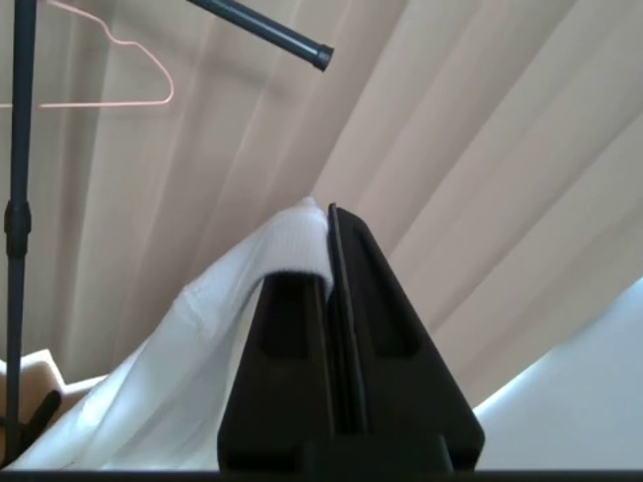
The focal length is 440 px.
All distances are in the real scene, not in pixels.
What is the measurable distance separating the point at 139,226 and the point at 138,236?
2.8 centimetres

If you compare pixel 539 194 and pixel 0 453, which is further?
pixel 0 453

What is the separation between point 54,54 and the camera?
0.694m

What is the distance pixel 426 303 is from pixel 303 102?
47.8 centimetres

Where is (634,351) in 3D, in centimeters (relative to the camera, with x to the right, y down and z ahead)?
(54.8, 19.4, 80.1)

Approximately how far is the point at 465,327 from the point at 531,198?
0.323 meters

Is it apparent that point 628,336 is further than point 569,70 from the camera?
Yes

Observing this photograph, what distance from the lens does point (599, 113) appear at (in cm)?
66.2

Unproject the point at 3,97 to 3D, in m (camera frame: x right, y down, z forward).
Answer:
(-0.554, -0.251, 0.716)

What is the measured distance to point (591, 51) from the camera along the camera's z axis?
614mm

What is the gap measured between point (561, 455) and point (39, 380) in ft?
4.297

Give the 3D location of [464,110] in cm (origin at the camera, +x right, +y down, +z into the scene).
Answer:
(21.3, -19.6, 66.9)

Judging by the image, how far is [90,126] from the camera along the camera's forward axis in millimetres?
731

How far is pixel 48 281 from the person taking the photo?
3.377ft

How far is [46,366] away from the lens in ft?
4.030

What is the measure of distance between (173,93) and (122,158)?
16.8 centimetres

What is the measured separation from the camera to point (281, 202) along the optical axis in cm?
80.3

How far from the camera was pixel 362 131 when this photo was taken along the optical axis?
2.304 feet

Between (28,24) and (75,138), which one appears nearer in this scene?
(28,24)

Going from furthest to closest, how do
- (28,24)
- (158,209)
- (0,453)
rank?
(0,453) → (158,209) → (28,24)

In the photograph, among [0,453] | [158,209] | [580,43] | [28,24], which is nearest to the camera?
[28,24]

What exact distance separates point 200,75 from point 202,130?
0.303ft

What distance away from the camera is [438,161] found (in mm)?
721
